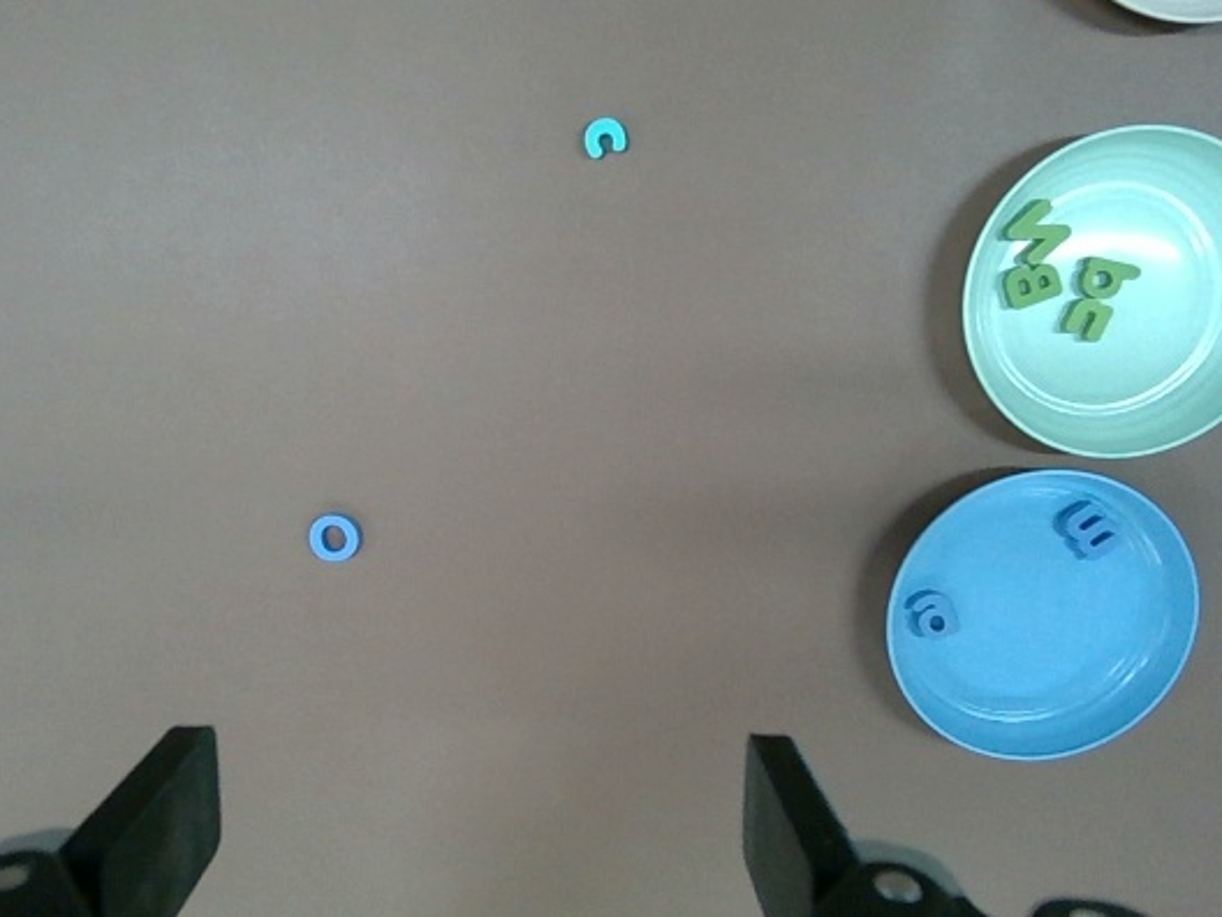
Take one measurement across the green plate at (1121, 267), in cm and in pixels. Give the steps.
Physical span ≈ 19.6 cm
Edges: (1117, 130), (1117, 457)
Apparent span = 457 − 130 = 327 px
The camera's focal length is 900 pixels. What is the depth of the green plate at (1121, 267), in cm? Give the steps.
Depth = focal length × physical span / apparent span = 900 × 19.6 / 327 = 53.9 cm
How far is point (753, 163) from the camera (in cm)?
55.2
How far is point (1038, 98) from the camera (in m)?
0.540
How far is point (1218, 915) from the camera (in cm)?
63.2
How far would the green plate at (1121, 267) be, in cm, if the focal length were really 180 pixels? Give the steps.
Depth = focal length × physical span / apparent span = 180 × 19.6 / 327 = 10.8 cm
